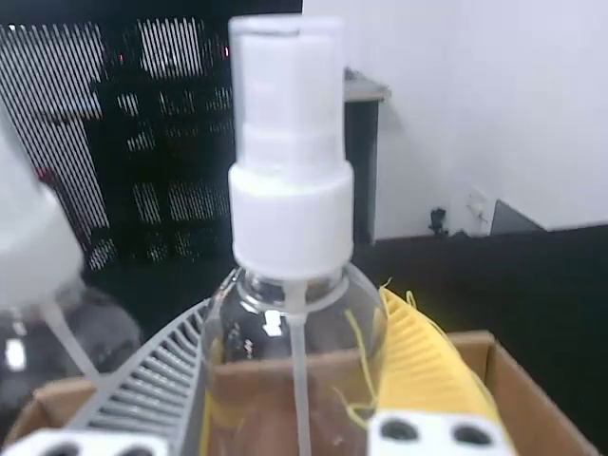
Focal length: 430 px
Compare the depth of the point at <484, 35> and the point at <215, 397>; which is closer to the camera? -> the point at <215, 397>
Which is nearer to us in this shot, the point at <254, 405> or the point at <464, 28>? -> the point at <254, 405>
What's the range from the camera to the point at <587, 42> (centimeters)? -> 96.5 centimetres
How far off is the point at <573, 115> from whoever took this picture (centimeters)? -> 101.8 centimetres
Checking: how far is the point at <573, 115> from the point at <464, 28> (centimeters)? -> 62.1 centimetres
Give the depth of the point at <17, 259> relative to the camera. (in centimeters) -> 8.6 centimetres
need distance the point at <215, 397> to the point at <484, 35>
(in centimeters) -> 155.4 centimetres
